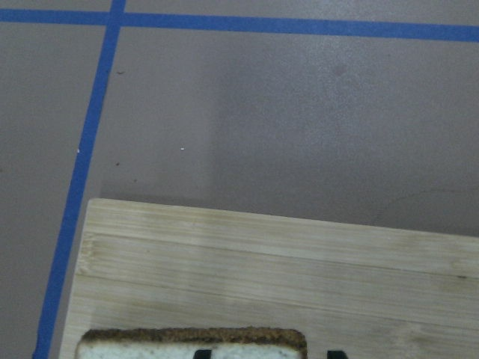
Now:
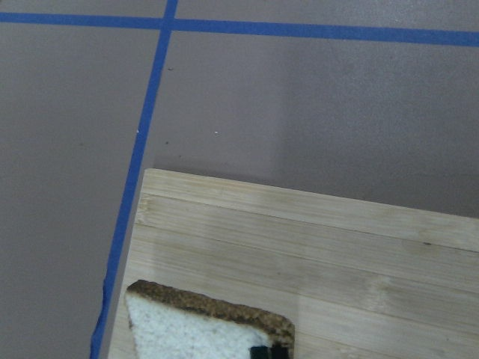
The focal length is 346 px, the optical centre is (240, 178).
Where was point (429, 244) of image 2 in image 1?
[465, 278]
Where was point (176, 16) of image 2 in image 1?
[126, 10]
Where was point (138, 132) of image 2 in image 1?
[78, 151]
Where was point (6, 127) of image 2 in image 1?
out of view
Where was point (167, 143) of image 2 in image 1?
[118, 164]
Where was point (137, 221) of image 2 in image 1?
[78, 270]
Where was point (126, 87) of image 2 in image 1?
[63, 96]
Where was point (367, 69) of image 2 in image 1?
[362, 68]
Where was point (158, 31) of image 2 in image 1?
[103, 28]
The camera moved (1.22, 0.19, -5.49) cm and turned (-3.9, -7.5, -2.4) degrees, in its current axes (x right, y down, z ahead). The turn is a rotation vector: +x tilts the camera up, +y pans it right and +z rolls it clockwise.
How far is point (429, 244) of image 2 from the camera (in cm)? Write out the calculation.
Same point in image 1: (465, 278)
Lens distortion: small
Without the rotation = (465, 278) rotated by (3.9, 7.5, 2.4) degrees = (526, 273)
Shift in x = 526 − 429 = 97 px
Pixels from centre = 526 − 240 = 286 px
Depth = (focal length × move right − pixels from centre × move ahead) ÷ shift = (346 × 1.22 − 286 × (-5.49)) ÷ 97 = (422.12 − (-1570.14)) ÷ 97 = 1992.26 ÷ 97 = 20.5 cm
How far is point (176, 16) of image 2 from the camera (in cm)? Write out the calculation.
Same point in image 1: (126, 10)
Lens distortion: small
Without the rotation = (126, 10) rotated by (3.9, 7.5, 2.4) degrees = (179, -18)
Shift in y = -18 − 16 = -34 px
Pixels from centre = -18 − 178 = -196 px
Depth = (focal length × move down − pixels from centre × move ahead) ÷ shift = (346 × 0.19 − (-196) × (-5.49)) ÷ (-34) = (65.74 − 1076.04) ÷ (-34) = -1010.3 ÷ (-34) = 29.7 cm
